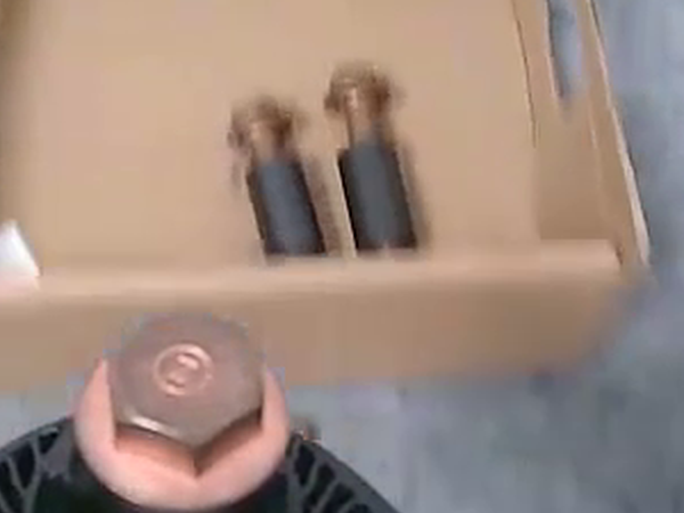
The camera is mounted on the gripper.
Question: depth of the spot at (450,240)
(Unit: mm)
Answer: It's roughly 314 mm from the lens.

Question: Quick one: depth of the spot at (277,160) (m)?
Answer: The depth is 0.312 m.

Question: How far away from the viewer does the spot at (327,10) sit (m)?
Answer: I'd estimate 0.355 m.

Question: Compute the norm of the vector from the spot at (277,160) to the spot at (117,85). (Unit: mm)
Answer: Just about 71 mm.

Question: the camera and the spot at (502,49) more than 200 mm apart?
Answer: yes

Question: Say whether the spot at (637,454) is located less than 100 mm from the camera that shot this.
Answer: no

